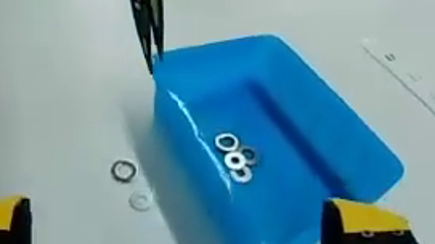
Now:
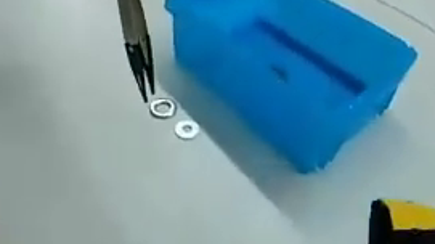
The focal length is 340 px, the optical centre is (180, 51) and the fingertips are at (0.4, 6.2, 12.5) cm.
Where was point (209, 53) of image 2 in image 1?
[182, 129]
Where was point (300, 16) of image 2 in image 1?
[294, 91]
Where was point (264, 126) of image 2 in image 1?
[218, 217]
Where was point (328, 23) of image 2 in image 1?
[320, 108]
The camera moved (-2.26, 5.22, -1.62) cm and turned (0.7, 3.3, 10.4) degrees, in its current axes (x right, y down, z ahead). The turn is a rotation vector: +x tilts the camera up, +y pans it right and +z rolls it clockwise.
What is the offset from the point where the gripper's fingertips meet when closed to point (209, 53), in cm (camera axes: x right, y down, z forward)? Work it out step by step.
In image 1: (182, 129)
Lens distortion: small
With the camera's turn undone = (182, 129) rotated by (-0.7, -3.3, -10.4) degrees = (177, 133)
Parallax in y = 133 - 53 = 80 px
Pixels from centre = 133 - 51 = 82 px
Depth = (focal length · move down - pixels from centre · move ahead) / parallax = (340 · 5.22 - 82 · (-1.62)) / 80 = (1774.8 - (-132.84)) / 80 = 1907.64 / 80 = 23.8 cm
Right of the camera = (x - centre x) · depth / focal length = (209 - 180) · 23.8 / 340 = 2.0 cm
Down from the camera = (y - centre y) · depth / focal length = (53 - 51) · 23.8 / 340 = 0.1 cm
Offset = (right, down, depth) - fingertips = (2.0, 0.1, 23.8) - (0.4, 6.2, 12.5) = (1.6, -6.1, 11.3) cm
Would the fingertips close on that exact spot? no
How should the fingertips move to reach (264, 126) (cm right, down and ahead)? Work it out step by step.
In image 1: (218, 217)
Lens distortion: too large to triangulate
Estimated depth ≈ 20.8 cm
Right of the camera ≈ 5.3 cm
Down from the camera ≈ 4.7 cm
Offset = (right, down, depth) - fingertips = (5.3, 4.7, 20.8) - (0.4, 6.2, 12.5) = (4.9, -1.5, 8.3) cm
Would the fingertips close on that exact spot? no
